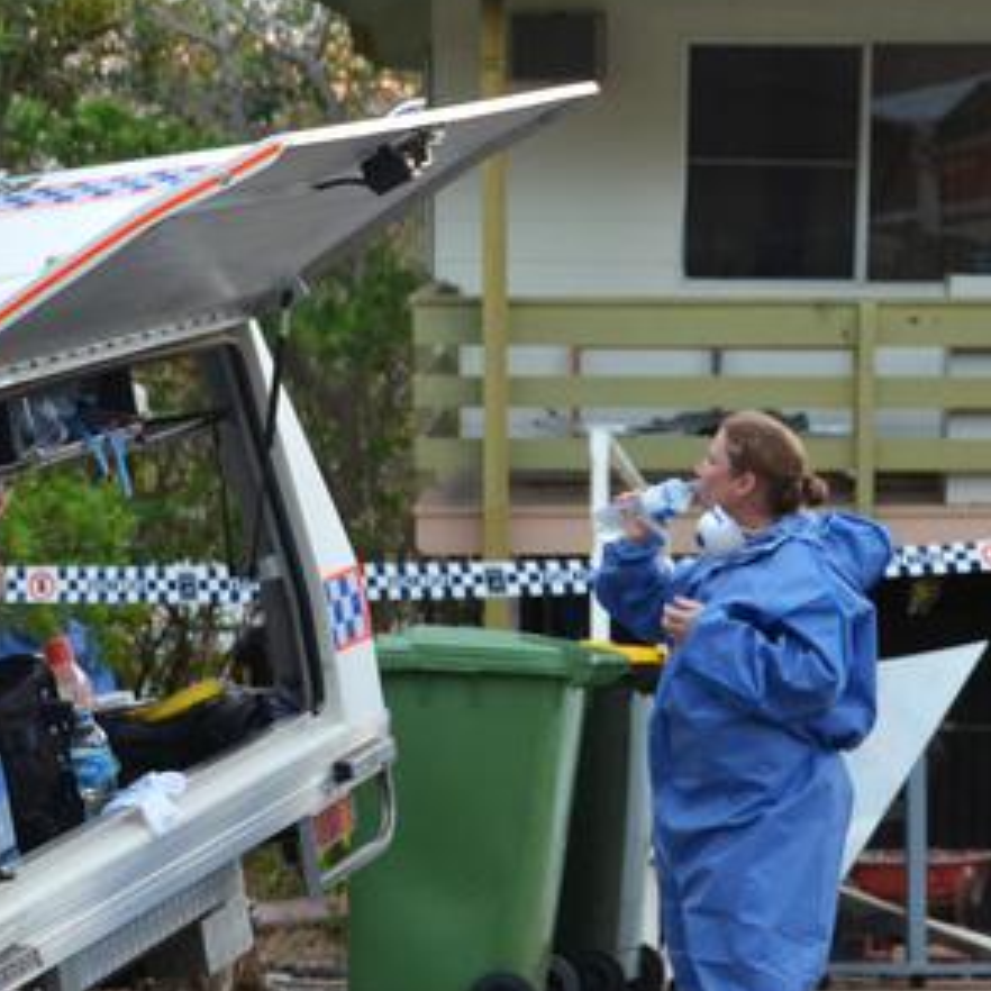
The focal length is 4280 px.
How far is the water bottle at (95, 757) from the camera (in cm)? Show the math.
Edge pixels: (75, 711), (108, 802)
True size ≈ 18.8 cm
Apparent size = √((108 - 75)² + (802 - 711)²) = 97 px
Distance from the camera = focal length · true size / apparent size = 4280 · 18.8 / 97 = 829.5 cm
